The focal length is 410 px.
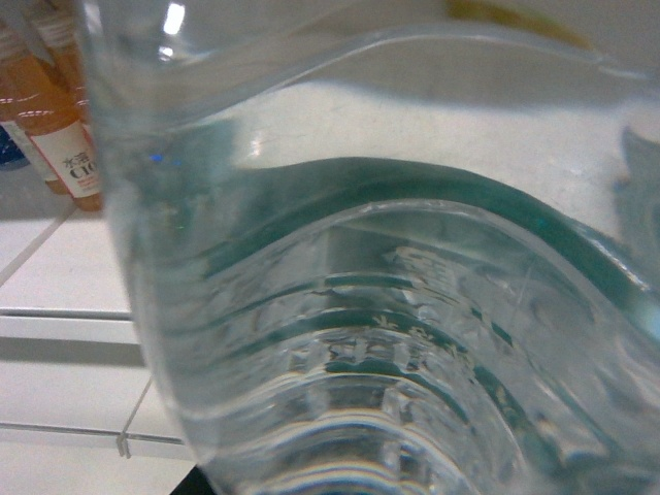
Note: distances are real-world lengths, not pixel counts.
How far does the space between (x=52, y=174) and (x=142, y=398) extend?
0.345m

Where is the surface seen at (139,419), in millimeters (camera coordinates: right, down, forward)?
(-291, 240, 599)

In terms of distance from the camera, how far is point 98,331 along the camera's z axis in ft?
1.237

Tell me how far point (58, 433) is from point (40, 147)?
0.449m

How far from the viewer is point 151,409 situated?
0.608m

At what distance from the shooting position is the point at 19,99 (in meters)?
0.410

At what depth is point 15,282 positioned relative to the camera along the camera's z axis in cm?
41.7

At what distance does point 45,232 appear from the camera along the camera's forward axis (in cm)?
47.0

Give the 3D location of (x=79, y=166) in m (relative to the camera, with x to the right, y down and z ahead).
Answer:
(-0.288, -0.100, 0.455)

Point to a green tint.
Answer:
[392, 340]

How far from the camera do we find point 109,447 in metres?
0.607

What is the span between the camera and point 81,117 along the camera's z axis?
0.429m

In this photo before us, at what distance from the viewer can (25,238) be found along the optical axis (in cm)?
46.3
